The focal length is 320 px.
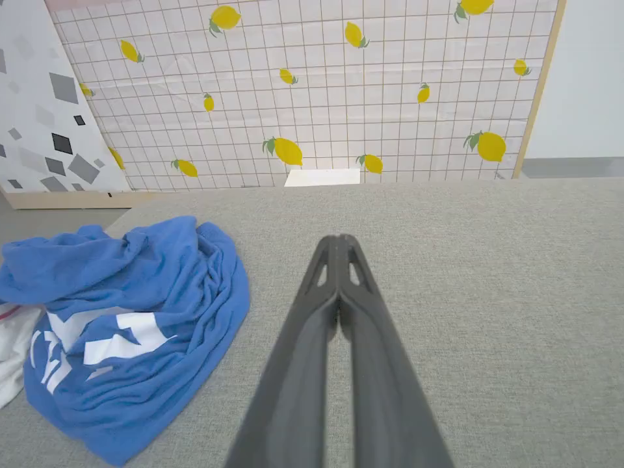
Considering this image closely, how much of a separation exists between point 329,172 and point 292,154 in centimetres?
12.3

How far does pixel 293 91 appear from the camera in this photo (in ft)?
2.718

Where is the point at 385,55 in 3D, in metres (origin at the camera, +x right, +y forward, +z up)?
(0.179, 0.750, 0.440)

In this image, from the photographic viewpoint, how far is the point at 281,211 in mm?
400

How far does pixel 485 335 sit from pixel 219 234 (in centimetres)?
26.7

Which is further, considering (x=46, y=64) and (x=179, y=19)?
(x=46, y=64)

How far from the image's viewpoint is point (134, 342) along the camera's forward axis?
22.6 centimetres

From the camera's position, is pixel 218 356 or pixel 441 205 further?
pixel 441 205

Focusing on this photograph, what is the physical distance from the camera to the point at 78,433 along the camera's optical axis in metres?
0.204

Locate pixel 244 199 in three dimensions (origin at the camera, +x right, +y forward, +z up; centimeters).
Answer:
(-9.4, 44.3, 4.9)

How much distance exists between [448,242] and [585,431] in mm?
179

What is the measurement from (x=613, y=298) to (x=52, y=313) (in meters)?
0.425

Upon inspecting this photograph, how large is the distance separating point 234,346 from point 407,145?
78.9cm

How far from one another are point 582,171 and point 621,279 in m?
1.080

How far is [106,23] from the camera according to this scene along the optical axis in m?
0.775

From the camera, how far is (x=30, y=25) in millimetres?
793

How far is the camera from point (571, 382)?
198 mm

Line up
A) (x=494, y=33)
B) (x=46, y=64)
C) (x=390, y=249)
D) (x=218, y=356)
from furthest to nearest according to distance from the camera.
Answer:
(x=46, y=64), (x=494, y=33), (x=390, y=249), (x=218, y=356)

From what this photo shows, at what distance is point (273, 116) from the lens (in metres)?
0.875

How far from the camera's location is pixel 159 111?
90.5cm

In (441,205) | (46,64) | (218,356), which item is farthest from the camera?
(46,64)

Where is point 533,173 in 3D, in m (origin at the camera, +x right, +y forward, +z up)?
(0.790, 1.070, 0.217)

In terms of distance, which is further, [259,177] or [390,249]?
[259,177]
